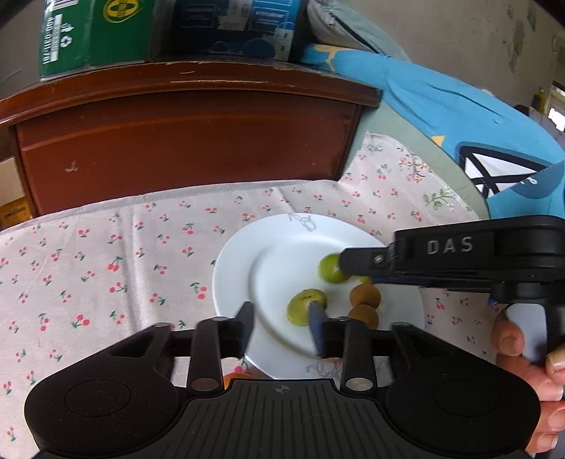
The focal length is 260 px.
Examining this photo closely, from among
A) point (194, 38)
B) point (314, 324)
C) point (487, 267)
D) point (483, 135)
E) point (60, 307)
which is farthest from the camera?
point (194, 38)

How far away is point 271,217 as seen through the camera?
0.288 meters

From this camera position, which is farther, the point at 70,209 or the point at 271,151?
the point at 271,151

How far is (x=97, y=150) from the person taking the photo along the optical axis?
0.685 feet

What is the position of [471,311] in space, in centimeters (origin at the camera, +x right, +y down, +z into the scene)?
(23.3, 8.3, 25.5)

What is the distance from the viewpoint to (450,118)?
0.242 metres

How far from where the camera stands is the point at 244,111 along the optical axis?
0.264m

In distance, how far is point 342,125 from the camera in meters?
0.346

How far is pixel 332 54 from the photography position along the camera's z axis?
1.232 feet

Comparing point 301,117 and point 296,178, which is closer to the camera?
point 301,117

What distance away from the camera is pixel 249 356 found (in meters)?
0.171

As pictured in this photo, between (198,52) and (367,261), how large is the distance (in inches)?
18.75

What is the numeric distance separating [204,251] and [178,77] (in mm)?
171

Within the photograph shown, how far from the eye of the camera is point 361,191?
0.385m

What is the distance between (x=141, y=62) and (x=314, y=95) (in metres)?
0.196

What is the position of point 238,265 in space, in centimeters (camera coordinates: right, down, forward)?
(-4.0, 1.9, 23.4)

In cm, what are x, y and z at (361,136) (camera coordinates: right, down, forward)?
(12.2, -16.7, 37.1)

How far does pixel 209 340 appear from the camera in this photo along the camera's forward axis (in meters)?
0.084

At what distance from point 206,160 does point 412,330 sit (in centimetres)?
27.8

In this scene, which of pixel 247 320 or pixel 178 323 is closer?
pixel 247 320

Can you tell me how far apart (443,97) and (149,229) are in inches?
14.79

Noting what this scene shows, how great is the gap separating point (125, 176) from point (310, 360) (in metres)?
0.261

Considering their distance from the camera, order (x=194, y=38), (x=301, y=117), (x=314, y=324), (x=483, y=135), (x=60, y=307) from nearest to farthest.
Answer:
(x=314, y=324) → (x=60, y=307) → (x=483, y=135) → (x=301, y=117) → (x=194, y=38)
